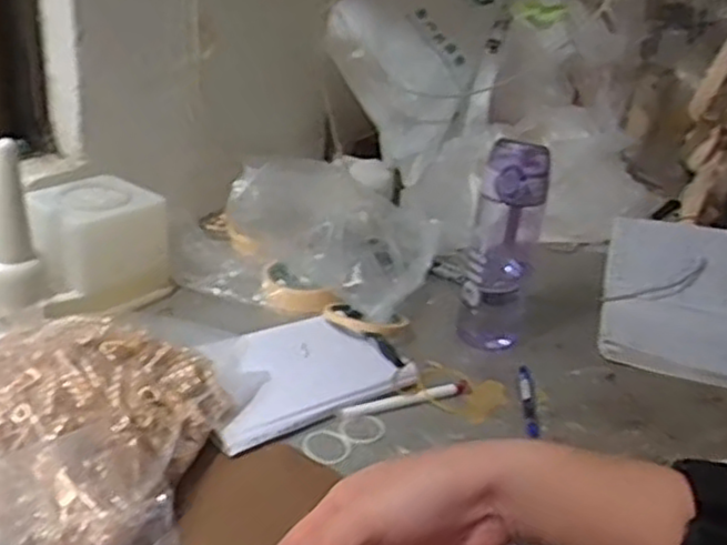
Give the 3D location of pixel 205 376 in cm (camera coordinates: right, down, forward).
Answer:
(-13.3, 8.8, 67.8)

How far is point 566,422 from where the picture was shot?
2.471 ft

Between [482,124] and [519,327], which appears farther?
[482,124]

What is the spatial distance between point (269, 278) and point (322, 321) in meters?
0.109

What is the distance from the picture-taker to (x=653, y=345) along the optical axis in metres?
0.886

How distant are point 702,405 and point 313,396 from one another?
15.26 inches

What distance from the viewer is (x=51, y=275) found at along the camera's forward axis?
809mm

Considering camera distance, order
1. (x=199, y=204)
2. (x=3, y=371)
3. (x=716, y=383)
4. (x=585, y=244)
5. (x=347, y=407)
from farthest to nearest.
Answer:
(x=585, y=244)
(x=199, y=204)
(x=716, y=383)
(x=347, y=407)
(x=3, y=371)

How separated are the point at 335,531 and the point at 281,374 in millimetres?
379

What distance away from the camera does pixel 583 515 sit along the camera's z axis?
1.284 feet

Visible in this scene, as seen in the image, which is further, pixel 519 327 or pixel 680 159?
pixel 680 159

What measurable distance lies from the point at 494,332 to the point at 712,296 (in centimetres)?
28.6

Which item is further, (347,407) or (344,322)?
(344,322)

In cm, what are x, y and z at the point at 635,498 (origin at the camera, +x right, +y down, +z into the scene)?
(13.2, 11.0, 38.6)

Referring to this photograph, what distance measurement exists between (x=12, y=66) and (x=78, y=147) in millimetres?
107

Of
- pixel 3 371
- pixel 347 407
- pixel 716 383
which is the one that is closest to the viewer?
pixel 3 371

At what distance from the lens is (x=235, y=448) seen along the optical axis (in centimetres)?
66.3

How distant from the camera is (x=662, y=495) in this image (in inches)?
15.19

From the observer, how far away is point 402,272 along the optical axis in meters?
0.928

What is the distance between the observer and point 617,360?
2.821ft

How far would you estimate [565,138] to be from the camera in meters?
1.274

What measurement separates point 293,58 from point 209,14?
169 mm

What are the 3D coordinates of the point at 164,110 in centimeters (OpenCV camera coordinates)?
(-23.7, -19.3, 96.6)
